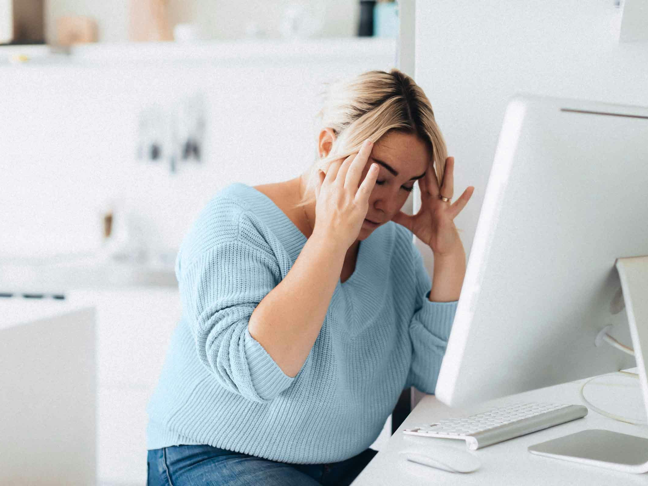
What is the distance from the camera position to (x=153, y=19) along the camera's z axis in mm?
2654

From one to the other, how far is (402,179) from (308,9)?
182cm

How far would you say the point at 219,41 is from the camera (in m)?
2.67

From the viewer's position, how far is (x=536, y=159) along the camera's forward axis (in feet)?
1.89

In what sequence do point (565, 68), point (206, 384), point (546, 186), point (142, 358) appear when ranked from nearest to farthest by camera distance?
point (546, 186) < point (206, 384) < point (565, 68) < point (142, 358)

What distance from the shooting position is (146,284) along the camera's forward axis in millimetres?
2294

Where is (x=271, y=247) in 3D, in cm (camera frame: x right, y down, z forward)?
(-9, 1, 102)

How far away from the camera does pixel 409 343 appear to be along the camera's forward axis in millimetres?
1241

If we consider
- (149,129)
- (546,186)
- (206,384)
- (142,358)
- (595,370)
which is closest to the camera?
(546,186)

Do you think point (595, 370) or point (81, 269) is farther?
point (81, 269)

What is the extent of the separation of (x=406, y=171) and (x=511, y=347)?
452mm

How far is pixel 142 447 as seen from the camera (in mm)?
2270

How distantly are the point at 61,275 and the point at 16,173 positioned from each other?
0.90 metres

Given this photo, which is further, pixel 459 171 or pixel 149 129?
pixel 149 129

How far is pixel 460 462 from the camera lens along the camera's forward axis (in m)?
0.72

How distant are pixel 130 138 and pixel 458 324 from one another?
254 centimetres

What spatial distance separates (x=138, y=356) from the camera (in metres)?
2.30

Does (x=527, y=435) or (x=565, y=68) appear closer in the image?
(x=527, y=435)

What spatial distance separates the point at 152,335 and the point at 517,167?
1951mm

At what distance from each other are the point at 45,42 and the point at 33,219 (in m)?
0.83

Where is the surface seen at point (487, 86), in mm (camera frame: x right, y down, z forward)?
(343, -330, 1279)

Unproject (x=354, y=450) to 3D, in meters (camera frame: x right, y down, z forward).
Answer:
(0.05, 0.37, 1.08)

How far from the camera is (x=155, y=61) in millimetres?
2670
